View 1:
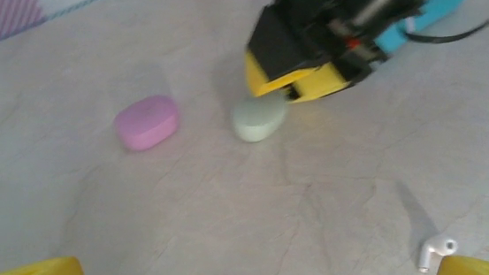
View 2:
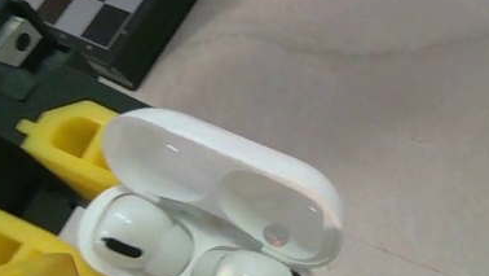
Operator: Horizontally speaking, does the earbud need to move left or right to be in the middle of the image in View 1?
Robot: left
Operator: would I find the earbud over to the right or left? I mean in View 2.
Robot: left
